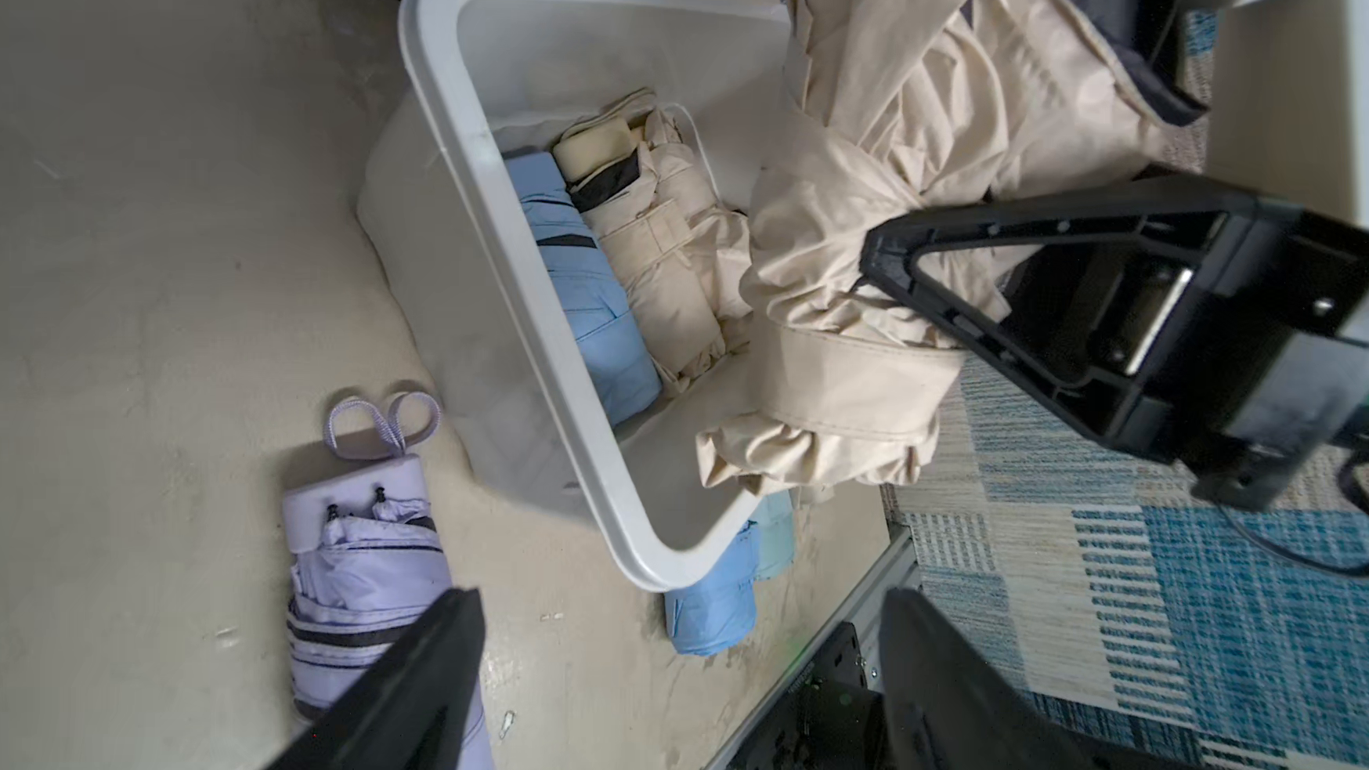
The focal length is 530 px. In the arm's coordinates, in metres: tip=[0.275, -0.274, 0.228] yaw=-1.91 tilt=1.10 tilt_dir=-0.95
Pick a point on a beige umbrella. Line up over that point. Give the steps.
Beige umbrella: at (954, 106)
Spot straight below the gripper: (354, 563)
Offset right in the image ≈ 0.055 m
Offset up in the image ≈ 0.114 m
Image right, in the arm's axes = (cos(yaw), sin(yaw)) = (cos(-1.91), sin(-1.91)) = (-0.333, -0.943)
Image up, in the arm's axes = (-sin(yaw), cos(yaw)) = (0.943, -0.333)
Move = offset right * image right + offset up * image up = 0.055 * (-0.333, -0.943) + 0.114 * (0.943, -0.333) = (0.089, -0.090) m
Goal = tip + move = (0.275, -0.274) + (0.089, -0.090) = (0.364, -0.364) m
Distance to move = sqrt(0.089^2 + (-0.090)^2) = 0.127 m
Lined up before moving (within 0.02 m)? 0.127 >= 0.02, so no
